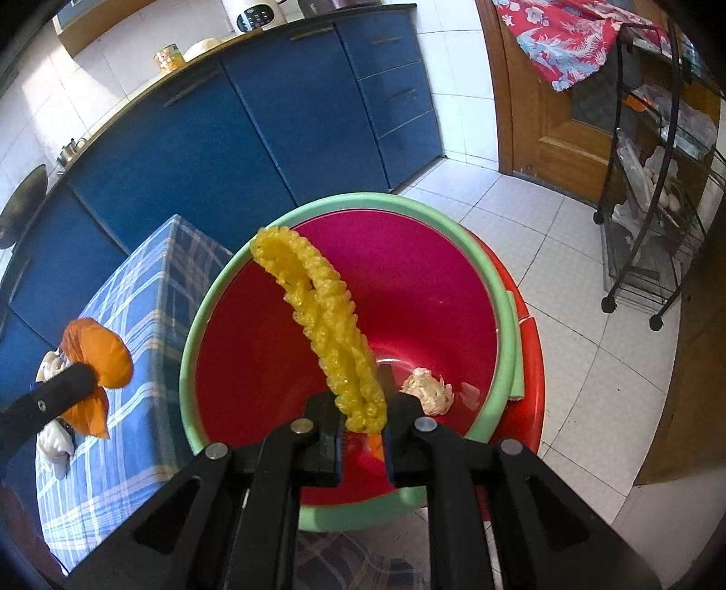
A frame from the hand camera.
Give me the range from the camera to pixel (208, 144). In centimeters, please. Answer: 53.5cm
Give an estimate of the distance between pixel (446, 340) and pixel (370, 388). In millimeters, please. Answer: 235mm
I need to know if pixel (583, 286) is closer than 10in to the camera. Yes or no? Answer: No
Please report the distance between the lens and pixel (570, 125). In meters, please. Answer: 0.615m
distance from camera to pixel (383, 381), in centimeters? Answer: 9.5cm
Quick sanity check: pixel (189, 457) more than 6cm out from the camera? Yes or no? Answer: Yes
